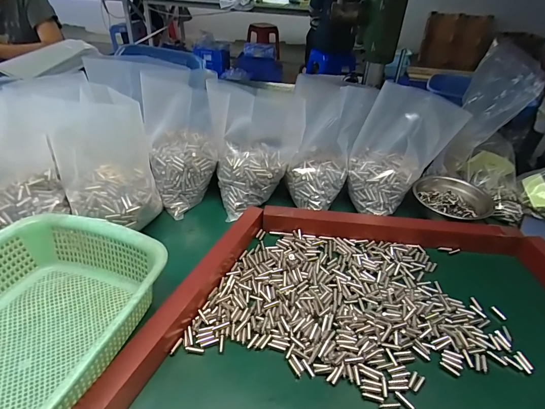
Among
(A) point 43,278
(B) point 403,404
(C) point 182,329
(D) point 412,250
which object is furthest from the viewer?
(D) point 412,250

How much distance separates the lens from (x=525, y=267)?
0.478 meters

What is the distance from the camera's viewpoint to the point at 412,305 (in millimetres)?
416

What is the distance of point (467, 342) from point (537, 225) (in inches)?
11.37

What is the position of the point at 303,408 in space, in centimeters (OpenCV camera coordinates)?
(3.1, 20.4, 32.5)

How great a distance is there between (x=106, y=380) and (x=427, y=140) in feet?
1.812

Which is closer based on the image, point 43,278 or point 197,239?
point 43,278

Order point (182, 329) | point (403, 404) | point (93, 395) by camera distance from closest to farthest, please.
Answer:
point (93, 395) < point (403, 404) < point (182, 329)

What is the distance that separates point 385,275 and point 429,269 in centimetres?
7.1

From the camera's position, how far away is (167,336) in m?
0.375

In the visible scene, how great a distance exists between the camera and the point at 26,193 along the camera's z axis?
1.448ft

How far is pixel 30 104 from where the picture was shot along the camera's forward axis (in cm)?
42.7

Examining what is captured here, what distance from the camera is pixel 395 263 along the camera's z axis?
1.568ft

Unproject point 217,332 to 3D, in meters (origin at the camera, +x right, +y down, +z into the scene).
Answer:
(-0.065, 0.150, 0.384)

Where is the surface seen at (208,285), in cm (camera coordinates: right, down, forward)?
(-8.5, 10.7, 42.9)

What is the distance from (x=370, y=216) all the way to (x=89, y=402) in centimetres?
44.7

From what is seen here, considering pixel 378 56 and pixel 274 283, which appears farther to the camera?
pixel 378 56

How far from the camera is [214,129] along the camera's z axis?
0.568 meters

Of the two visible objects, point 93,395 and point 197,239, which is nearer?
point 93,395

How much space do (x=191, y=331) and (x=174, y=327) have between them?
0.79 inches

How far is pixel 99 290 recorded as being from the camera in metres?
0.422

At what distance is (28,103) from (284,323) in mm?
433

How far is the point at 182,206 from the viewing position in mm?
570
